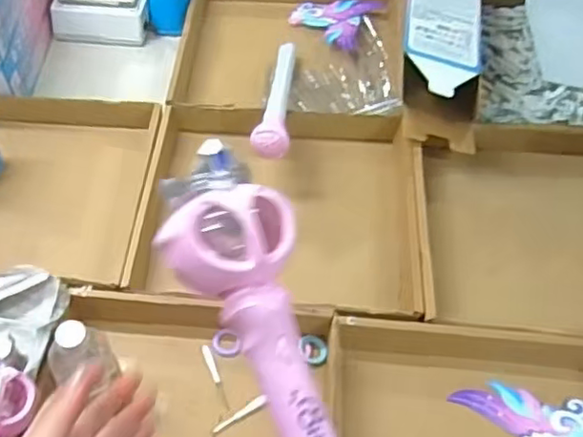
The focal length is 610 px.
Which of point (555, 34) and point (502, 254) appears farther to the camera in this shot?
point (555, 34)

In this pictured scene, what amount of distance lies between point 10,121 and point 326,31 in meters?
0.574

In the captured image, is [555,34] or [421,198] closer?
[421,198]

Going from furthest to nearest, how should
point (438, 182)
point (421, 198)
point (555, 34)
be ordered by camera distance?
point (555, 34), point (438, 182), point (421, 198)

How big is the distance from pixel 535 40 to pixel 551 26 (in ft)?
0.130

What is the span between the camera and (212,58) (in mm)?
1095

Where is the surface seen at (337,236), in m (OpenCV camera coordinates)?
(0.064, 0.027, 0.913)

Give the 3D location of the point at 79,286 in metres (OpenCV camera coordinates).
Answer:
(-0.273, 0.088, 0.757)

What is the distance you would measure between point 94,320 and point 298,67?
0.572 m

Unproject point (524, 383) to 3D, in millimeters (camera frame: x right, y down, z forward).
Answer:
(277, 200, 777)

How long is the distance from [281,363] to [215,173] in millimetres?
141

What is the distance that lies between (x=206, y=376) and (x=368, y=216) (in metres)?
0.354

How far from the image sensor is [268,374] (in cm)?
41.5

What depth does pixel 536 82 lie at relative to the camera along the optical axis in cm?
106.3

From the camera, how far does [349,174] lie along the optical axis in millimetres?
974

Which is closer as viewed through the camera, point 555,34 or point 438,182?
point 438,182

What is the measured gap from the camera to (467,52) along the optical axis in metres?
0.908

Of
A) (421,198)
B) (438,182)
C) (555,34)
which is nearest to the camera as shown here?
(421,198)

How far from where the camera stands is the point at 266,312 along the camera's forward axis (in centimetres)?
42.5

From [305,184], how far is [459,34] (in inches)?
11.93

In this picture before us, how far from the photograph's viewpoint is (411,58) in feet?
2.858

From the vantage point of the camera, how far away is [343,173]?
0.972 metres

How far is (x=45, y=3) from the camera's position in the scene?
42.11 inches
